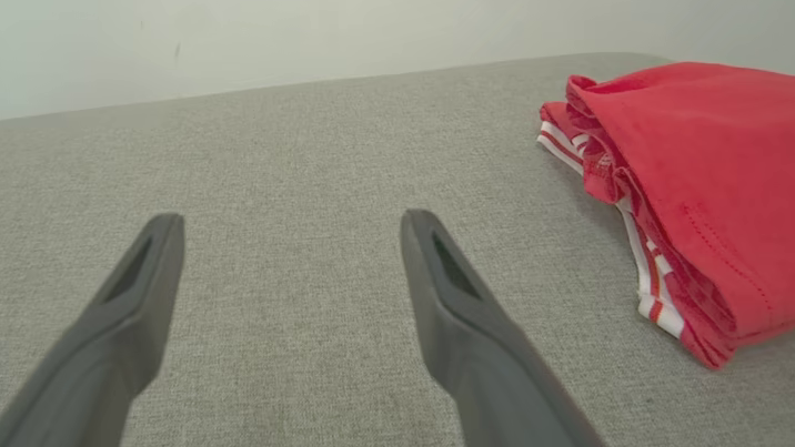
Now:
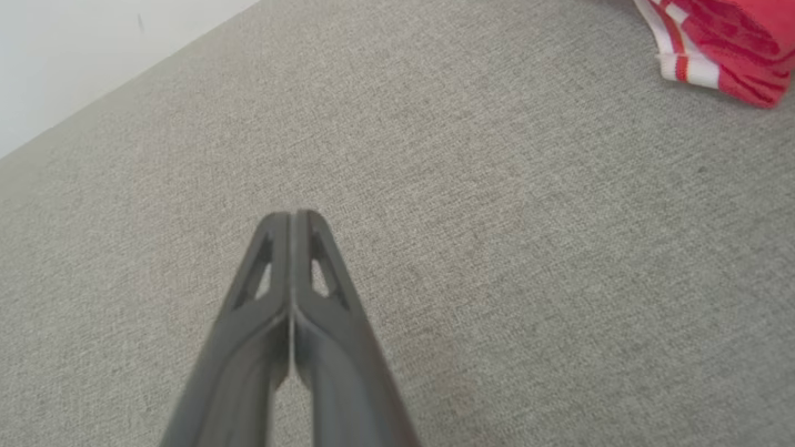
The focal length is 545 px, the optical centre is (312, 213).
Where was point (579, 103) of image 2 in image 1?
[565, 304]
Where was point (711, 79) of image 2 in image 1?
[676, 329]
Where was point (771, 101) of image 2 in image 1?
[715, 365]
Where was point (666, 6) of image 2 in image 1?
[657, 255]
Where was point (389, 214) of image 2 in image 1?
[383, 337]
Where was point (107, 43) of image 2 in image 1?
[143, 57]
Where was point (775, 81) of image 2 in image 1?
[724, 351]
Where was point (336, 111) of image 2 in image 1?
[358, 223]
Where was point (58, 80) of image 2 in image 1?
[82, 69]
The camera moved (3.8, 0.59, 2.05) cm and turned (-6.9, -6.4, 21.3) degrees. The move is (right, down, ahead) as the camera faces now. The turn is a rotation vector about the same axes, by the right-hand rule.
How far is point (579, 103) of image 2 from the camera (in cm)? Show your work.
In image 1: (565, 304)
Lens distortion: small
With the camera's turn undone = (565, 304) rotated by (6.9, 6.4, -21.3) degrees = (646, 127)
Parallax in x = 646 - 579 = 67 px
Pixels from centre = 646 - 312 = 334 px
Depth = (focal length * move right - pixels from centre * move ahead) / parallax = (545 * 3.8 - 334 * 2.05) / 67 = (2071 - 684.7) / 67 = 1386.3 / 67 = 20.7 cm
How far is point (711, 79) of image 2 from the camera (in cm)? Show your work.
In image 1: (676, 329)
Lens distortion: small
With the camera's turn undone = (676, 329) rotated by (6.9, 6.4, -21.3) degrees = (776, 108)
Parallax in x = 776 - 711 = 65 px
Pixels from centre = 776 - 312 = 464 px
Depth = (focal length * move right - pixels from centre * move ahead) / parallax = (545 * 3.8 - 464 * 2.05) / 65 = (2071 - 951.2) / 65 = 1119.8 / 65 = 17.2 cm
